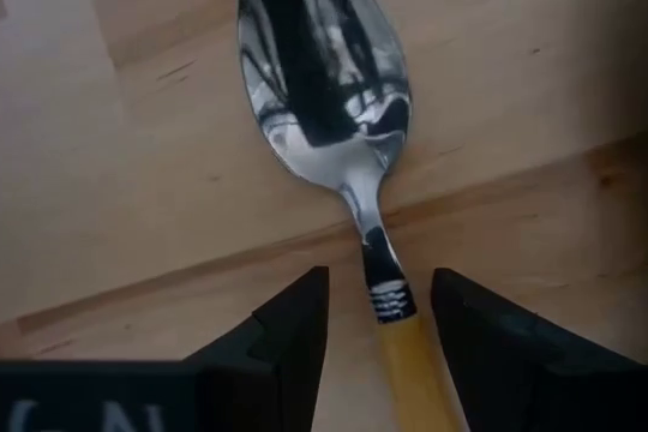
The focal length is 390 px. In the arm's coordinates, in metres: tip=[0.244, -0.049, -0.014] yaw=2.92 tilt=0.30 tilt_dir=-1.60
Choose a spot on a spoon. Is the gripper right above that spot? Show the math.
Spoon: at (329, 89)
Where the gripper would land: (386, 287)
Gap right in the image ≈ -0.015 m
Gap up in the image ≈ 0.052 m
Image right, in the arm's axes = (cos(yaw), sin(yaw)) = (cos(2.92), sin(2.92)) = (-0.976, 0.220)
Image up, in the arm's axes = (-sin(yaw), cos(yaw)) = (-0.220, -0.976)
Move = gap right * image right + gap up * image up = -0.015 * (-0.976, 0.220) + 0.052 * (-0.220, -0.976) = (0.003, -0.054) m
Goal = tip + move = (0.244, -0.049) + (0.003, -0.054) = (0.247, -0.103) m
Distance to move = sqrt(0.003^2 + (-0.054)^2) = 0.054 m
Lined up (within 0.02 m)? 0.054 >= 0.02, so no
